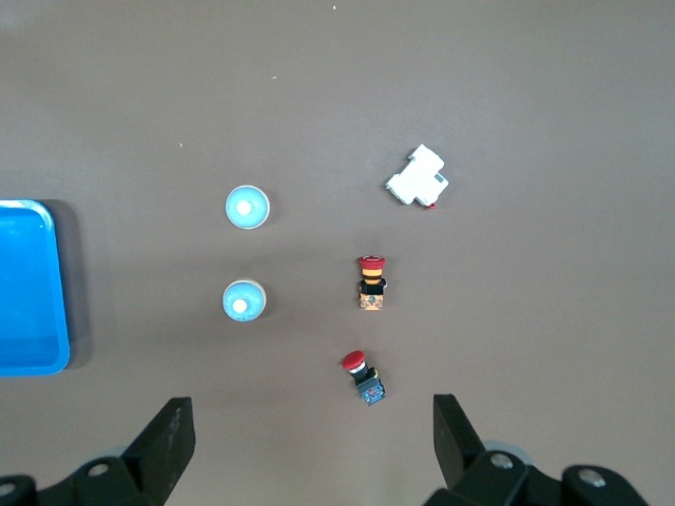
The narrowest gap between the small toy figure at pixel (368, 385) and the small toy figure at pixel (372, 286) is 71mm.
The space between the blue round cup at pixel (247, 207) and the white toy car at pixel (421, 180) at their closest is 166mm.
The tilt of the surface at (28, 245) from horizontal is 1°.
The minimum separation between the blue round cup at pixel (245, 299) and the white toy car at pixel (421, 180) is 232mm.
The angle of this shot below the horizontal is 82°.
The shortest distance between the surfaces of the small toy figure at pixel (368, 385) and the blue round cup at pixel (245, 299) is 145mm.
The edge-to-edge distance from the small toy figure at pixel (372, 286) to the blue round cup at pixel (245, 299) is 137mm.
